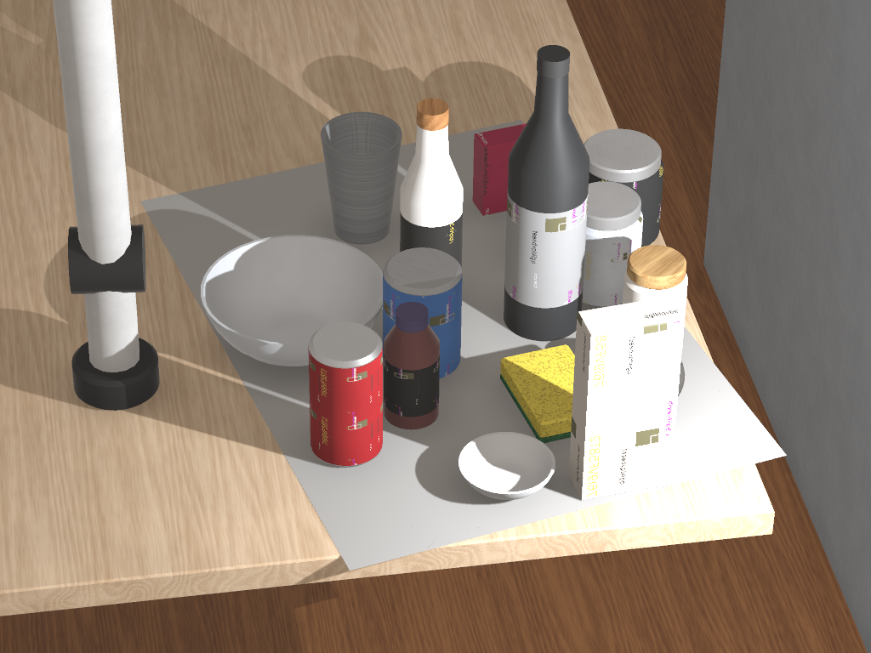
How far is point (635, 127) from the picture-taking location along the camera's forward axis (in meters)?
4.359

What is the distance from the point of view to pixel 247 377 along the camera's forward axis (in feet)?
8.583

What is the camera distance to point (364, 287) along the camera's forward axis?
2.673 meters

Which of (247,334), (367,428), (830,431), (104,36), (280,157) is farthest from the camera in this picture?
(830,431)

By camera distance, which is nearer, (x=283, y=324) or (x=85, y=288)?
(x=85, y=288)

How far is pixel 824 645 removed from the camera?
11.223 feet

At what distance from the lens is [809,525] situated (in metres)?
3.602

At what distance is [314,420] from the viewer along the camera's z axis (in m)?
2.494

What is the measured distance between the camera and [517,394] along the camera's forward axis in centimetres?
257.5

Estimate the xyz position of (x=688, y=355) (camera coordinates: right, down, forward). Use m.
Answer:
(0.243, 0.028, 2.650)

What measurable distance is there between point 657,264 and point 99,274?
518mm

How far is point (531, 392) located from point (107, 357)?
39.4 cm

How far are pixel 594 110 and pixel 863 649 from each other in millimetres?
840

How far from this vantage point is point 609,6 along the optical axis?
4657 mm

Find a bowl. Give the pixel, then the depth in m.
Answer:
[507, 465], 2.510 m

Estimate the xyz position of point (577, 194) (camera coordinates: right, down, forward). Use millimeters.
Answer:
(132, -123, 2574)

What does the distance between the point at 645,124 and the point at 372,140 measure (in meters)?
1.631

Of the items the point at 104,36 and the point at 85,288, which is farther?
the point at 85,288
